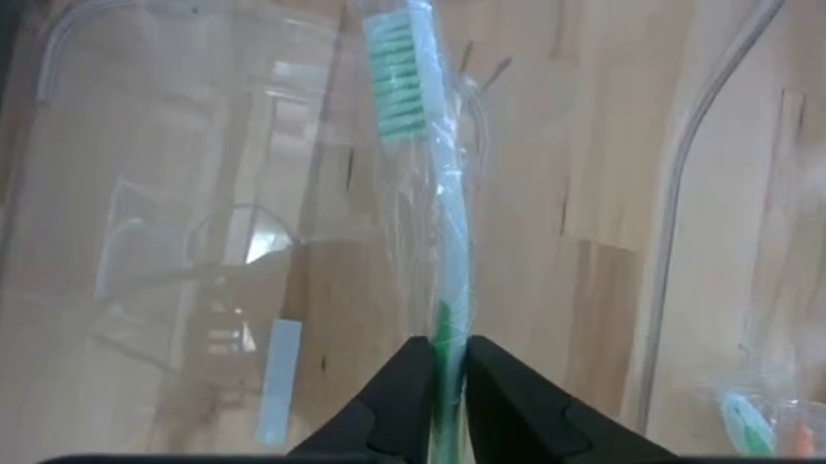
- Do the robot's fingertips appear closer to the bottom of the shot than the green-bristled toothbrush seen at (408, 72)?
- Yes.
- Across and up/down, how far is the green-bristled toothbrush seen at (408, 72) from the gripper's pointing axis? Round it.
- Left: 1 cm, up: 6 cm.
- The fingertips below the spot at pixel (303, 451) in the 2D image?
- No.
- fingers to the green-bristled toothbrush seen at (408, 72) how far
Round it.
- Around 8 cm.
